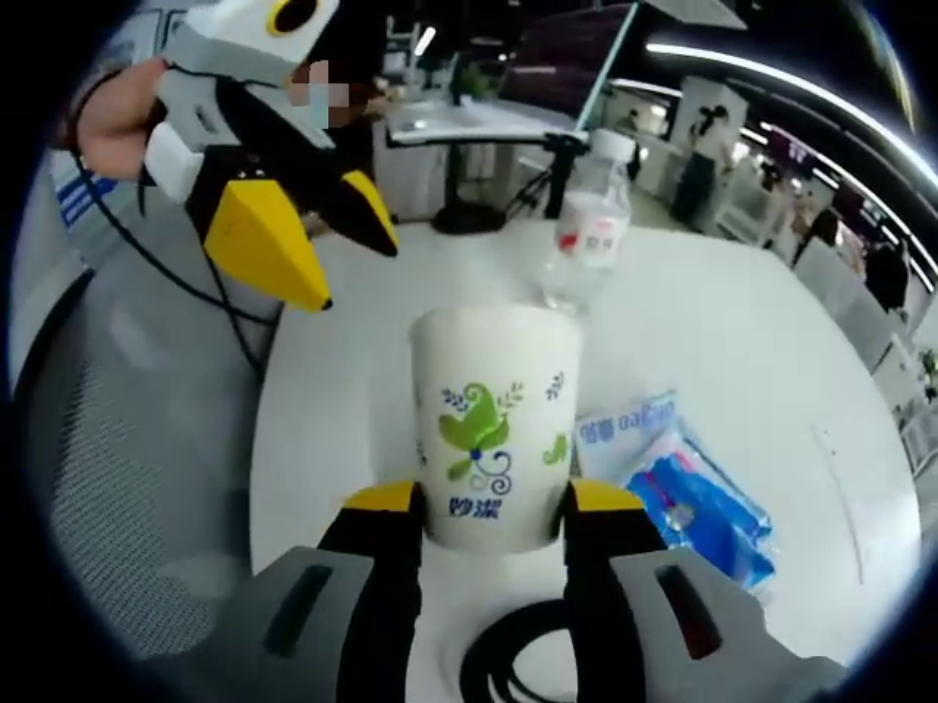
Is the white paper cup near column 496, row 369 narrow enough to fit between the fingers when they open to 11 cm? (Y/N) Y
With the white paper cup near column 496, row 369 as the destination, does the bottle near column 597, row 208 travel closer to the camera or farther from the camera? closer
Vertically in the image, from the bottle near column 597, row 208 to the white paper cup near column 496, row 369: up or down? down
